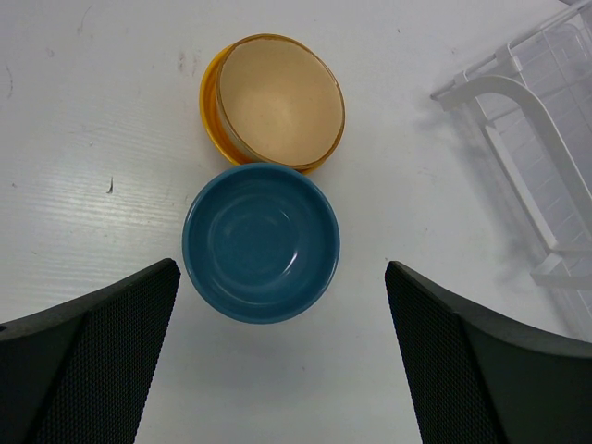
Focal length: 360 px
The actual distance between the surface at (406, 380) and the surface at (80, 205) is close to 0.360 meters.
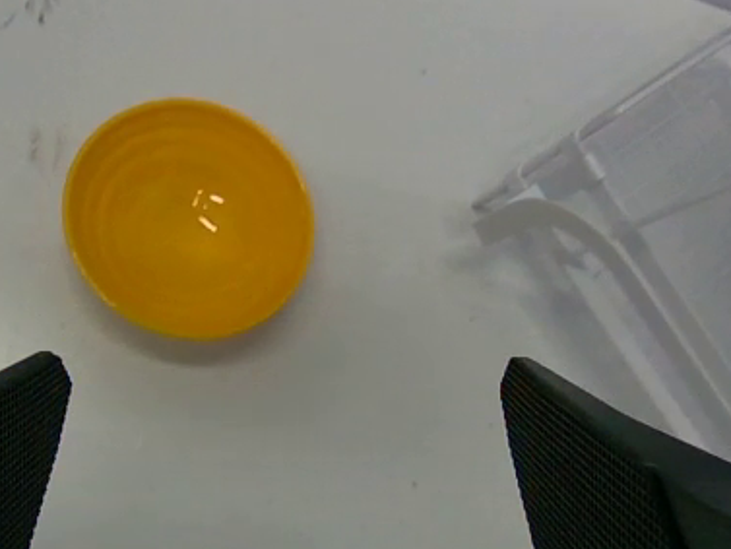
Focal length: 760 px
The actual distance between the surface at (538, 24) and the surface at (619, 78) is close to 0.077 meters.
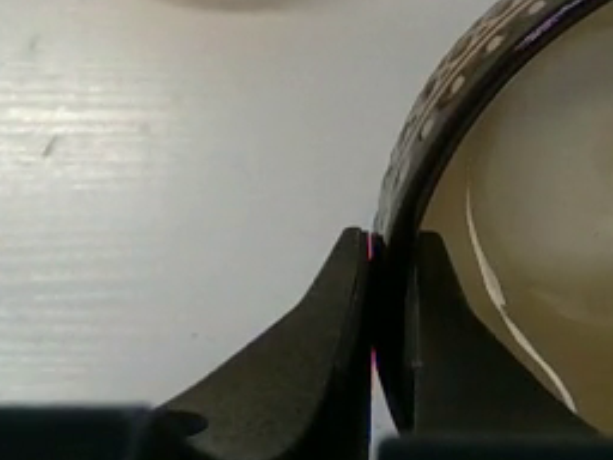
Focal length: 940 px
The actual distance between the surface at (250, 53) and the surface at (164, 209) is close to 0.069 meters.
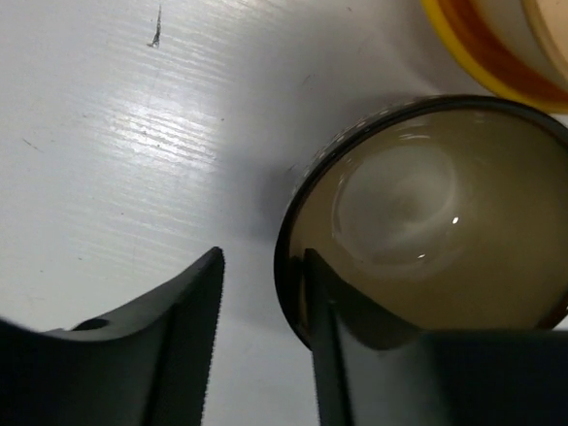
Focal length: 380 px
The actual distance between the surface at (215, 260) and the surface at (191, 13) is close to 0.098 meters.
